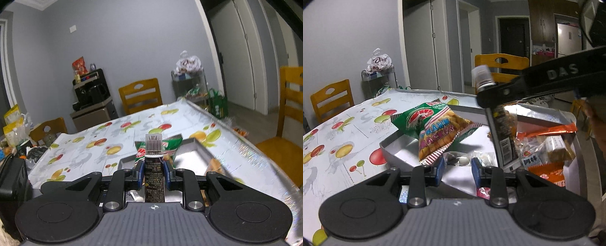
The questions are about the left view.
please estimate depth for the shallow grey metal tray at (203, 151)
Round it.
0.3 meters
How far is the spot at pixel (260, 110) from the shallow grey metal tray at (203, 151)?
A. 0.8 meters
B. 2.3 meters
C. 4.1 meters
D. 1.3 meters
B
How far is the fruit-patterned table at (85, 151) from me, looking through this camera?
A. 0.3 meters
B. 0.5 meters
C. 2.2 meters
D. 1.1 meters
B
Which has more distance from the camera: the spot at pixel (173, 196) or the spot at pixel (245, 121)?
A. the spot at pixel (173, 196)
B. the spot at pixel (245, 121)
B
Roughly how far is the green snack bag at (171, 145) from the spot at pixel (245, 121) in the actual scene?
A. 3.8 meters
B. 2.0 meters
B
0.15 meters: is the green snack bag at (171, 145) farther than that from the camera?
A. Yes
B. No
A
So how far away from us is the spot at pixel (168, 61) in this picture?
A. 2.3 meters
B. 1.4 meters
B
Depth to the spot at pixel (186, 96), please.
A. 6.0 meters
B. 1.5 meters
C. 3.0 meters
B
